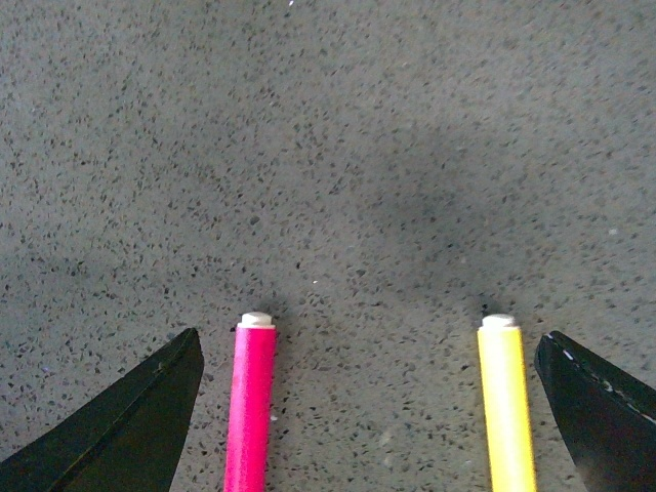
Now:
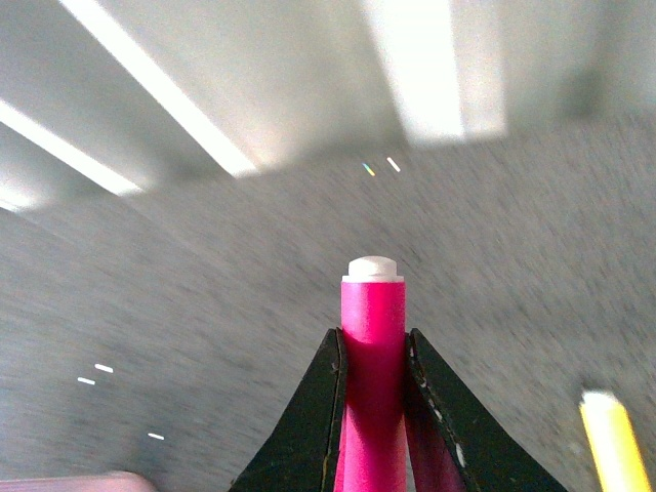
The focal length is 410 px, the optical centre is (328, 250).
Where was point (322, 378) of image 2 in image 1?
on the gripper
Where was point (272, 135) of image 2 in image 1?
out of view
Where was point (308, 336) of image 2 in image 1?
[155, 254]
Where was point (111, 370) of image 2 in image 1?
out of view
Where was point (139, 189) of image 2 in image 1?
out of view
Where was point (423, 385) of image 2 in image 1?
on the gripper
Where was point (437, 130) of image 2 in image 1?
out of view
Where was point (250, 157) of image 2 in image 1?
out of view
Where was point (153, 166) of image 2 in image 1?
out of view
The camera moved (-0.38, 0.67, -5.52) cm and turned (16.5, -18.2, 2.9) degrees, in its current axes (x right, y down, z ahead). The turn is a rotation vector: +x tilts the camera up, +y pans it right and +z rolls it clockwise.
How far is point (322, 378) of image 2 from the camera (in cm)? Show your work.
Same point in image 1: it moves with the camera, so can't triangulate
Depth by eye: about 7.9 cm
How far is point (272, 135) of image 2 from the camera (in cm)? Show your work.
Same point in image 1: out of view, so can't triangulate
Depth by eye: about 30.1 cm
